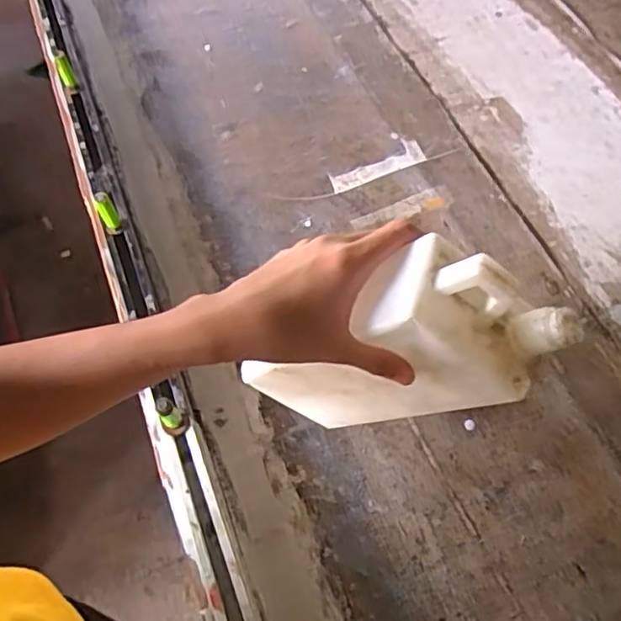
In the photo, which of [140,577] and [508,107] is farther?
[140,577]

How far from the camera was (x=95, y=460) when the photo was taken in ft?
4.44

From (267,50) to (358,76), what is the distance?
123mm

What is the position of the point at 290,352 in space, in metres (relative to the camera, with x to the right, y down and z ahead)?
(-0.011, 0.023, 0.336)

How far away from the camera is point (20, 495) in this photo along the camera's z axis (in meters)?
1.35

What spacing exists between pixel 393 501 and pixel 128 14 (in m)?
0.70

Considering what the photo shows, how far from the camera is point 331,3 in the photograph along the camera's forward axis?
2.628 feet

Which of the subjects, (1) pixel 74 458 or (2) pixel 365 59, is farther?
(1) pixel 74 458

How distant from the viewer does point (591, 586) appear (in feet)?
1.47

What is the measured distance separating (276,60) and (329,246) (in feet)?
1.61

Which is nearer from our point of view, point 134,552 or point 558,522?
point 558,522

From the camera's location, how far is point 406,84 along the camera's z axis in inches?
28.12

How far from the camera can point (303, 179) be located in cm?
65.7

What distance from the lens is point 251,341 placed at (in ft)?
1.08

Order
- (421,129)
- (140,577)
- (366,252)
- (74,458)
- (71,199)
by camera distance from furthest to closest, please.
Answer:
(71,199), (74,458), (140,577), (421,129), (366,252)

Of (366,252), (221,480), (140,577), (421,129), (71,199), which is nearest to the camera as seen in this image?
(366,252)

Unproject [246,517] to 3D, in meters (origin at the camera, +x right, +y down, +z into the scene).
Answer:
(-0.050, 0.164, 0.486)

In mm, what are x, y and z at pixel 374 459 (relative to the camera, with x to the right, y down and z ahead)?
(52, 122, 502)

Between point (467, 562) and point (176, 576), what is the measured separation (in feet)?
3.02

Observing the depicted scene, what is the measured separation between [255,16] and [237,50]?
0.211ft

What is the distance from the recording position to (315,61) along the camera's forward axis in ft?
2.45

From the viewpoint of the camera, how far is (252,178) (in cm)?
65.6

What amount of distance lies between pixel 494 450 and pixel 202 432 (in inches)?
9.55
